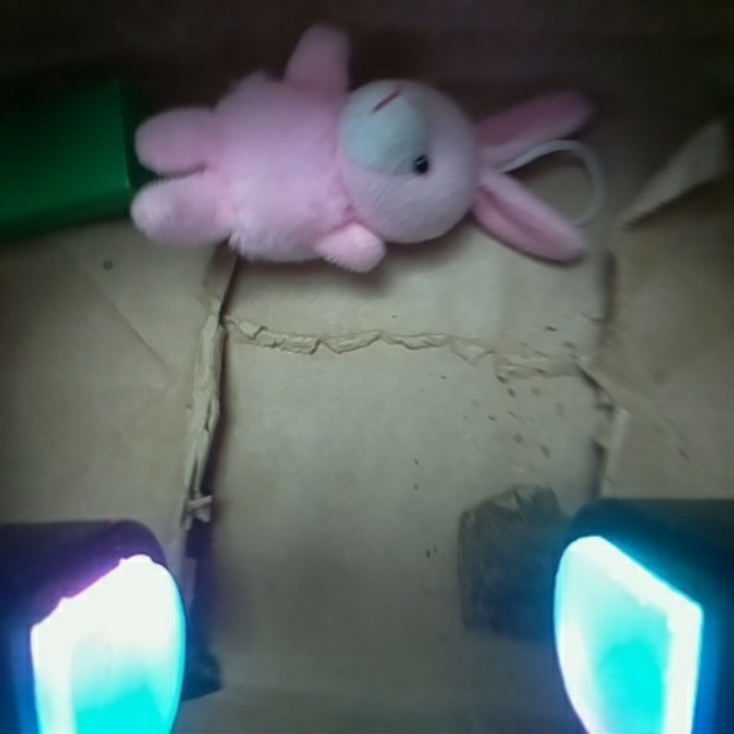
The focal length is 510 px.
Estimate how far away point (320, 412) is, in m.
0.146
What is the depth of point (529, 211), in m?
0.128
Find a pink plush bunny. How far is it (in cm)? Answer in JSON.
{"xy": [346, 161], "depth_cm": 10.8}
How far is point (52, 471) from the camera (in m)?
0.151
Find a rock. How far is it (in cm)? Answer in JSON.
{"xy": [509, 557], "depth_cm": 13.3}
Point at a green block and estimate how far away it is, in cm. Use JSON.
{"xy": [40, 152], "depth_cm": 13.1}
